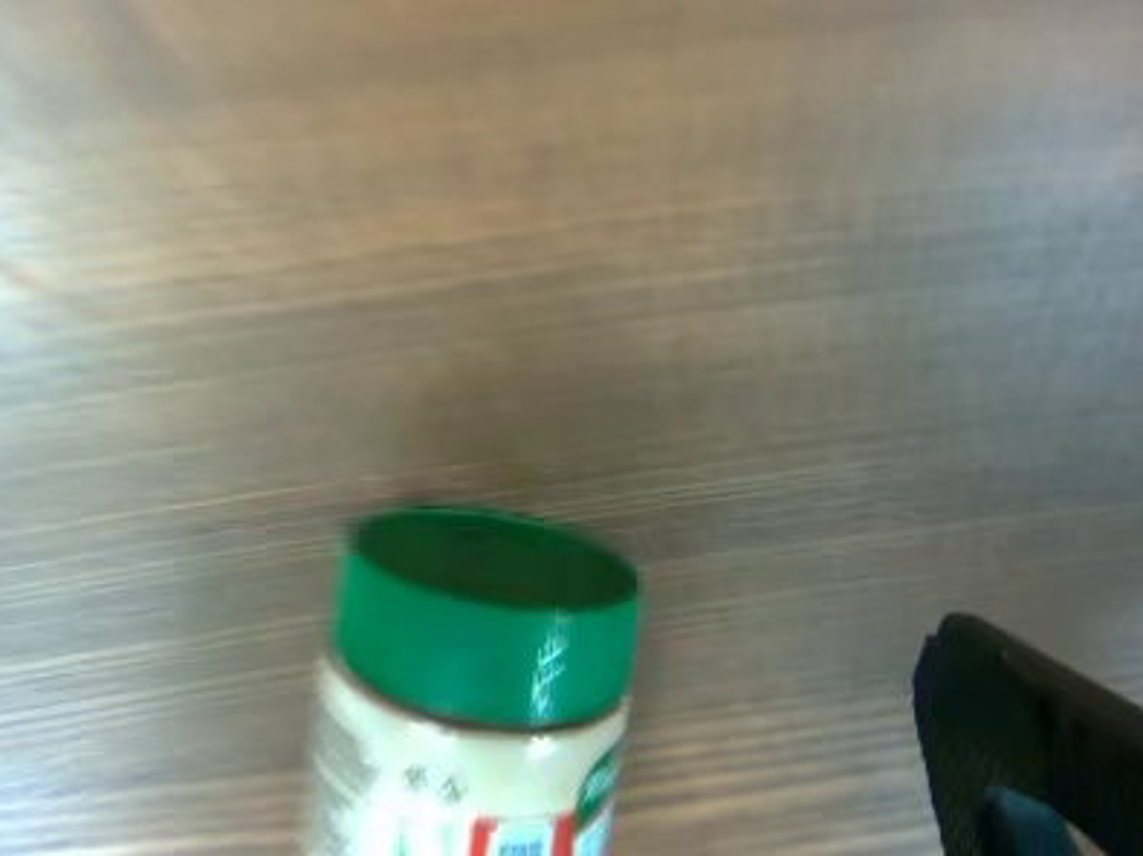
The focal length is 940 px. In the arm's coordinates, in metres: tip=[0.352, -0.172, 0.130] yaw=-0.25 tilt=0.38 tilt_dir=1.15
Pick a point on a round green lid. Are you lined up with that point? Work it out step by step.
Round green lid: pixel (455, 628)
Where the gripper would land: (411, 430)
Error right in the picture ~ 0.007 m
Error up in the picture ~ -0.026 m
Picture right, in the arm's axes = (cos(yaw), sin(yaw)) = (cos(-0.25), sin(-0.25)) = (0.969, -0.247)
Picture up, in the arm's axes = (-sin(yaw), cos(yaw)) = (0.247, 0.969)
Move = error right * picture right + error up * picture up = 0.007 * (0.969, -0.247) + (-0.026) * (0.247, 0.969) = (0.000, -0.027) m
Target = tip + move = (0.352, -0.172) + (0.000, -0.027) = (0.352, -0.199) m
Length of the move = sqrt(0.000**2 + (-0.027)**2) = 0.027 m
Lined up (within 0.02 m)? 0.027 >= 0.02, so no
